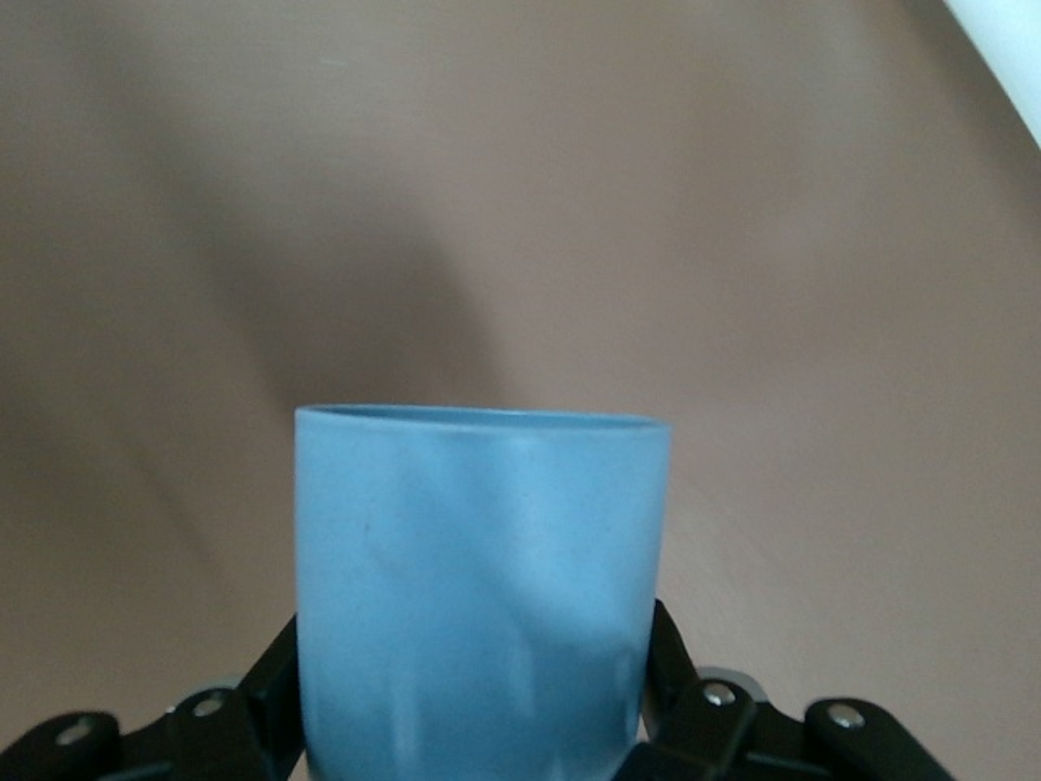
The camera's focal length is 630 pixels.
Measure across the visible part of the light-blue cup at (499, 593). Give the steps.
Physical size ≈ 6.8 cm
Endpoints: (298, 593), (654, 593)
Apparent size = 654 - 298 = 356 px
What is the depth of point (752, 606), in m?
0.316
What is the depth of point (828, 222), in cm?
31.6
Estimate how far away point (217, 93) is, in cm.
30.9
